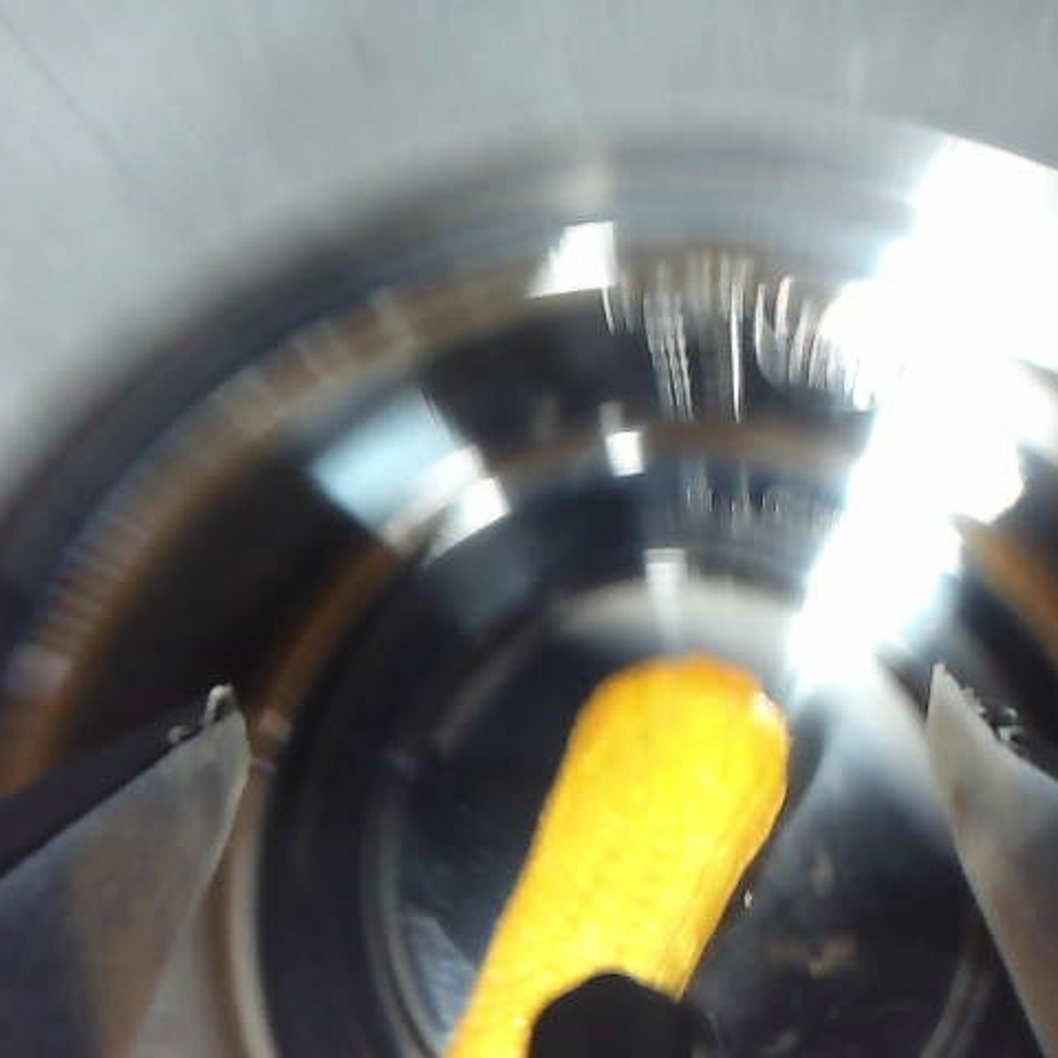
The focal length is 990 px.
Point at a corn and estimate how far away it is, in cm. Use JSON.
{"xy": [662, 803], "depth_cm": 17.5}
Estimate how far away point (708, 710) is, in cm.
18.2
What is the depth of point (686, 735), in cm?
18.0
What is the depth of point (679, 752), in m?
0.18
